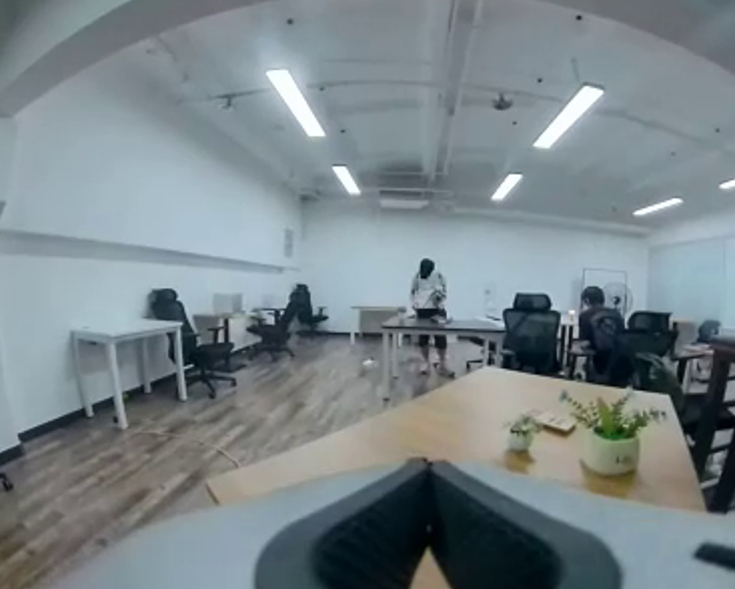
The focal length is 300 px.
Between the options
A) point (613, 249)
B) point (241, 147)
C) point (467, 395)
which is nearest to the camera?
point (467, 395)

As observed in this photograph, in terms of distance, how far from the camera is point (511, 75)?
274.0 cm

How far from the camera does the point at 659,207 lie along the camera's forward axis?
4096mm

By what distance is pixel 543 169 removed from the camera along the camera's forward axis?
487.4 cm

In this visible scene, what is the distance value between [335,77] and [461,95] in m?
1.487

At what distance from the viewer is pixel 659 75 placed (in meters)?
1.882

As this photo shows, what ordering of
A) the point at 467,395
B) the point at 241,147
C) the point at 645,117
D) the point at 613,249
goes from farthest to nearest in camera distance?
1. the point at 613,249
2. the point at 241,147
3. the point at 645,117
4. the point at 467,395

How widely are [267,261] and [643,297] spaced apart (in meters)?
7.535

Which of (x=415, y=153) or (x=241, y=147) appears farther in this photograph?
(x=415, y=153)

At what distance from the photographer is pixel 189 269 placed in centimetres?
365.1

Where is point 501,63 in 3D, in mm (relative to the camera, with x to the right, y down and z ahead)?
(1297, -2508, 2582)

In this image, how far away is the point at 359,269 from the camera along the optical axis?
628.0 cm

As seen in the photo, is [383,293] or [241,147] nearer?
[241,147]

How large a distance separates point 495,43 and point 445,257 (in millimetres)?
3952

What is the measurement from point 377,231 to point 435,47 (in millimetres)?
3932

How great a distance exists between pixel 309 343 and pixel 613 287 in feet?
20.402

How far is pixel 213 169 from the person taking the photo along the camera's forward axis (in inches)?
149.10

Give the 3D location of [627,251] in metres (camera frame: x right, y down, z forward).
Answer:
(5.264, -0.982, 4.765)

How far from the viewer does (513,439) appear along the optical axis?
1.881 feet

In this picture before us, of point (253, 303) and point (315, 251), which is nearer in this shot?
point (253, 303)

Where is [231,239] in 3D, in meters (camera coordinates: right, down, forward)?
(-1.989, -0.799, 4.368)

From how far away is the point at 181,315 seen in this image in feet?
10.682

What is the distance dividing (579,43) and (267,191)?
16.152 ft
